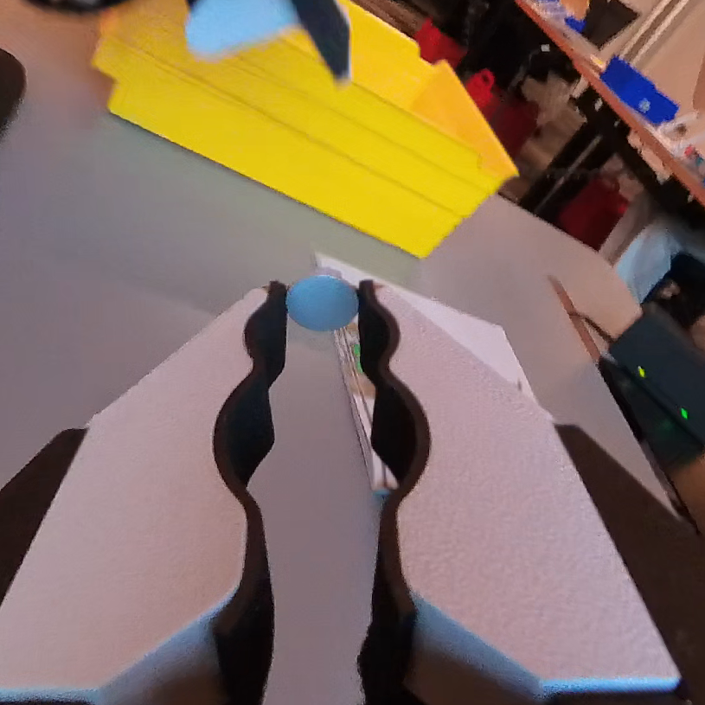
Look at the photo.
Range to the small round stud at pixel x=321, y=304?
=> 0.142 meters
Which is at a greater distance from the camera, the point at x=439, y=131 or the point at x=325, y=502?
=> The point at x=439, y=131
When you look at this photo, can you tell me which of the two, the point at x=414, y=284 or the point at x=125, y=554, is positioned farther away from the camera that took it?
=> The point at x=414, y=284
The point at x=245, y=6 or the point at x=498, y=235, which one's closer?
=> The point at x=245, y=6
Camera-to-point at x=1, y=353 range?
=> 0.271 meters
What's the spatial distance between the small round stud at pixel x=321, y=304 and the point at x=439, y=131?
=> 0.377 meters
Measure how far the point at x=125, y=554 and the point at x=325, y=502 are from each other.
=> 0.246 meters
